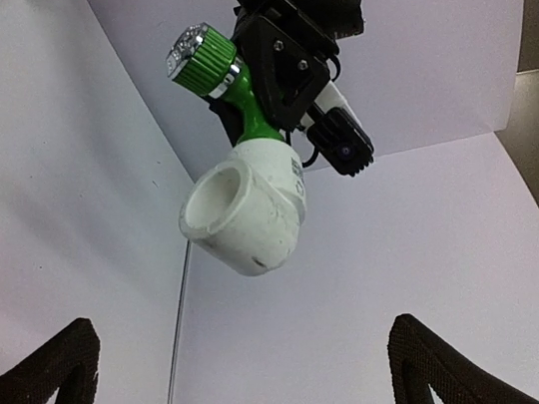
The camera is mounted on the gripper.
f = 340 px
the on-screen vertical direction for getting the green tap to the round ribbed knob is up
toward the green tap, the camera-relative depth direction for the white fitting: farther
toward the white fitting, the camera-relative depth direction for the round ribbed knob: closer
